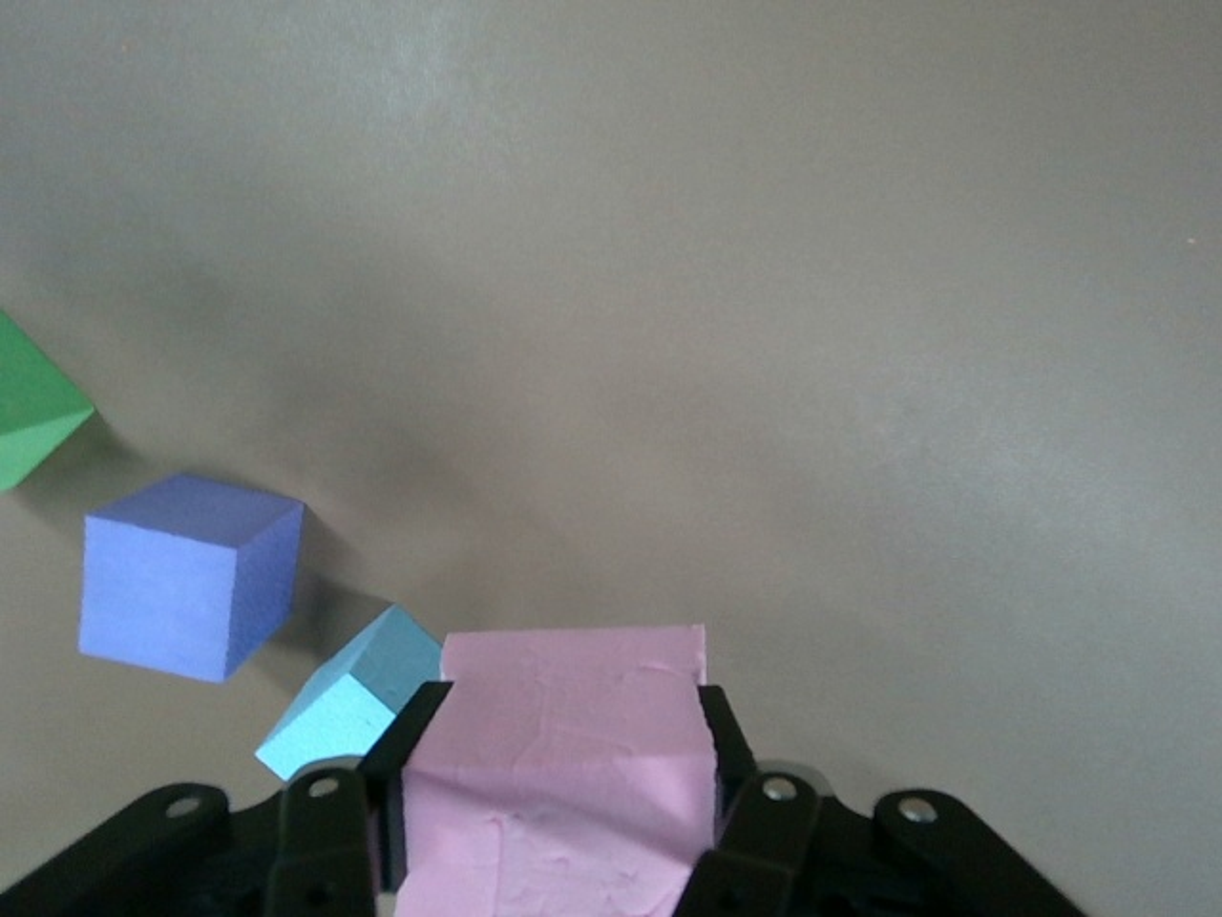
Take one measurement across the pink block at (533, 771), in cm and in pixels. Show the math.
Physical span ≈ 5.3 cm
Edges: (405, 771), (715, 771)
Apparent span = 715 - 405 = 310 px
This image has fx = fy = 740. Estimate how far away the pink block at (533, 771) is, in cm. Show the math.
Distance = focal length × physical span / apparent span = 740 × 5.3 / 310 = 12.7 cm
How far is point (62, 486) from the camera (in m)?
0.341
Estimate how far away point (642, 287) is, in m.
0.309
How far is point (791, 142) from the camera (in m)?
0.293
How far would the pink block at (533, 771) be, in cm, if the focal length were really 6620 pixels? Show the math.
Distance = focal length × physical span / apparent span = 6620 × 5.3 / 310 = 113.2 cm
